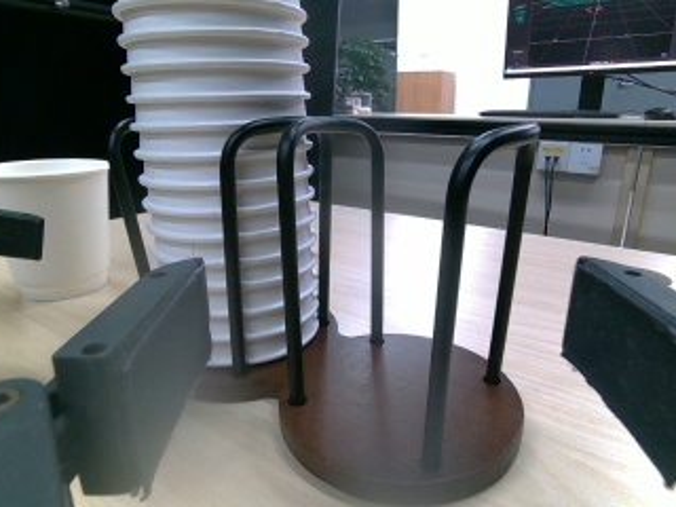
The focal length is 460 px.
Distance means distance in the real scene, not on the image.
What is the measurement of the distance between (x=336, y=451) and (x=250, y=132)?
12.9cm

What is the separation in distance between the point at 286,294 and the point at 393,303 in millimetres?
153

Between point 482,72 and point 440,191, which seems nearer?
point 440,191

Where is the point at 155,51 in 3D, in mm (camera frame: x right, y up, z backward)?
(-74, 82, -186)

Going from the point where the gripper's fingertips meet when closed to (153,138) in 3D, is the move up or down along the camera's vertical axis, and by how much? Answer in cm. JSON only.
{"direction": "up", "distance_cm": 5.8}

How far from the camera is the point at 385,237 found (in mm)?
478

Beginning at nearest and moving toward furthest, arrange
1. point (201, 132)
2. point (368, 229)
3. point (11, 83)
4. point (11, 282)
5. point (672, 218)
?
point (201, 132) → point (11, 282) → point (368, 229) → point (11, 83) → point (672, 218)

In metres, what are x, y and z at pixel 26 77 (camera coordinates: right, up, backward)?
(-0.686, 0.389, -1.016)

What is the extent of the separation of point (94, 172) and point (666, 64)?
170.3 centimetres

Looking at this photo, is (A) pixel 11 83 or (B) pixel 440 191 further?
(B) pixel 440 191

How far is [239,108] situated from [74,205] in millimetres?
189

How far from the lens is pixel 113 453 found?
0.068 metres

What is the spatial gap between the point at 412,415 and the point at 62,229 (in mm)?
269

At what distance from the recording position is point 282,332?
22.6 centimetres

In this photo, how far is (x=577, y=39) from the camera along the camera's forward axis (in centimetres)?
152.4

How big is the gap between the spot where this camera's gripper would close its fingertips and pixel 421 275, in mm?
269

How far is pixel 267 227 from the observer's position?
0.211 meters

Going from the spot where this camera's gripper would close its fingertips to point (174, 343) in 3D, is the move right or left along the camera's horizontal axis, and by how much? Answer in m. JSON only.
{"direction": "left", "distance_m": 0.041}

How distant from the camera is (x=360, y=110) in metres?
1.990

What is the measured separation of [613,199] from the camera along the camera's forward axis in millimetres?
1284

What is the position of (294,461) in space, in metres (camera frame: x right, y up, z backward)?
(-0.017, -0.082, -0.180)

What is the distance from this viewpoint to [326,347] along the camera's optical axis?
0.796 ft

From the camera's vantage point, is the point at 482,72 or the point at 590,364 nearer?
the point at 590,364

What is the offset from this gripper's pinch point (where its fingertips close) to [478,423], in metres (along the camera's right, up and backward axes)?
(0.045, -0.060, -0.070)

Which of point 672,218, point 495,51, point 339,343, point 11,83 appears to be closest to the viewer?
point 339,343

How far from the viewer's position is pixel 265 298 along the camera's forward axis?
0.220 meters
